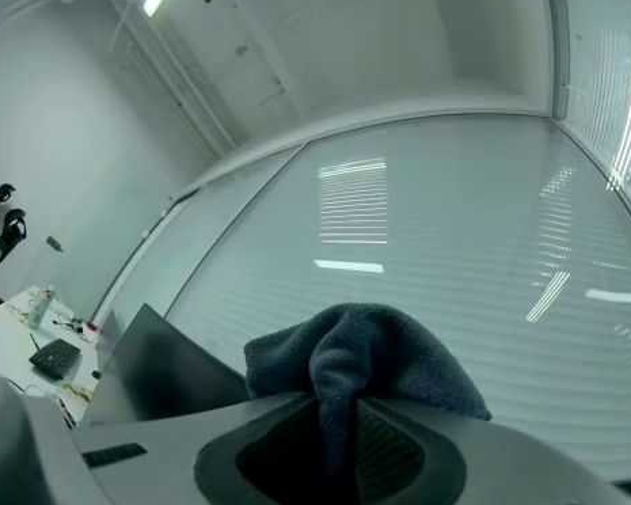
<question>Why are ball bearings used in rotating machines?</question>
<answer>They reduce friction between moving parts so that shafts can turn smoothly.</answer>
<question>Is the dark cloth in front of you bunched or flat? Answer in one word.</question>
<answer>Bunched</answer>
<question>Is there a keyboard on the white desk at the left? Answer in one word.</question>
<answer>Yes</answer>
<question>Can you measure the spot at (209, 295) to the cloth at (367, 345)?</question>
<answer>0.620 m</answer>
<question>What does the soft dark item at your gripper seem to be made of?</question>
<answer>It seems to be made of a fuzzy, towel-like fabric.</answer>
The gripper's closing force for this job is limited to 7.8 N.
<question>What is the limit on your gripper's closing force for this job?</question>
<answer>The closing force is limited to 7.8 N.</answer>
